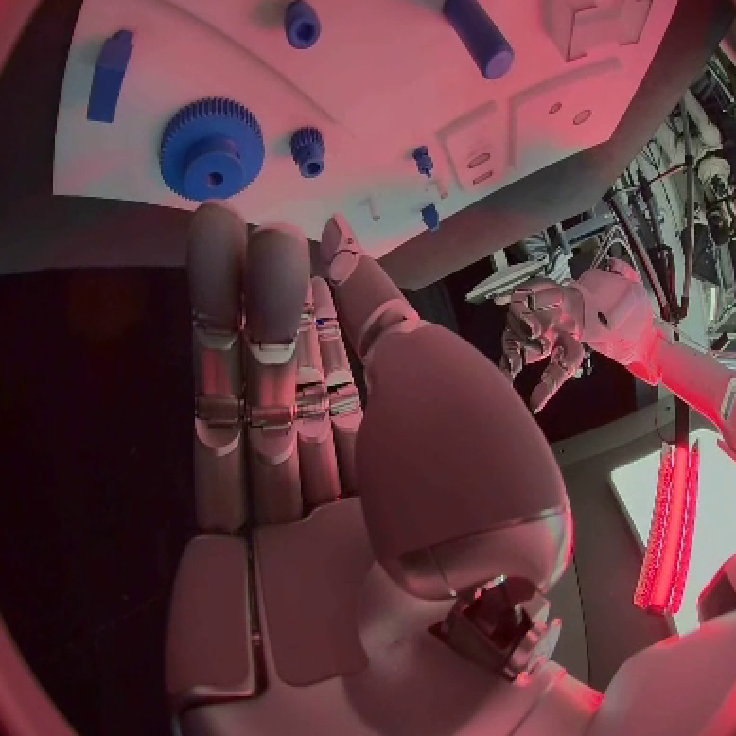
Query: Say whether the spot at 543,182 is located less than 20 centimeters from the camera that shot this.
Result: no
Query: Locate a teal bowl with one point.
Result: no teal bowl visible
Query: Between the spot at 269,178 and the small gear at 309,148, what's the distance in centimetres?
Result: 4.6
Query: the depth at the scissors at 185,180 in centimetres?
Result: not found
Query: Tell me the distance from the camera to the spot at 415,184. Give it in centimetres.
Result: 23.0
